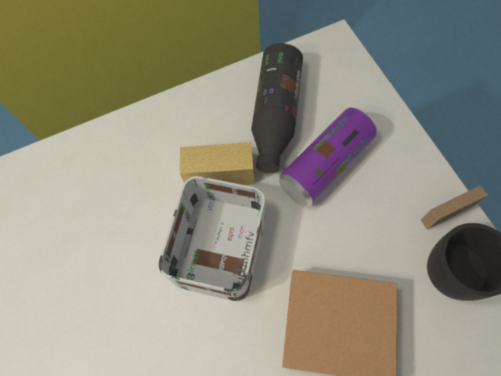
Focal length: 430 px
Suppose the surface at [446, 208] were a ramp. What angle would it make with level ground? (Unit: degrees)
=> 0°
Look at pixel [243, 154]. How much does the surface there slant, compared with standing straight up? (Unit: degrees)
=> 90°
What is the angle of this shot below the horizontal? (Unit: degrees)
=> 67°
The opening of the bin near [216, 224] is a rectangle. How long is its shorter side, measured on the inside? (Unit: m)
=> 0.090 meters
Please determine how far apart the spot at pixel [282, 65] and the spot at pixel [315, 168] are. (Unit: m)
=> 0.150 meters
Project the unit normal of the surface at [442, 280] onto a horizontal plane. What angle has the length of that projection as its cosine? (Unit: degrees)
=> 2°
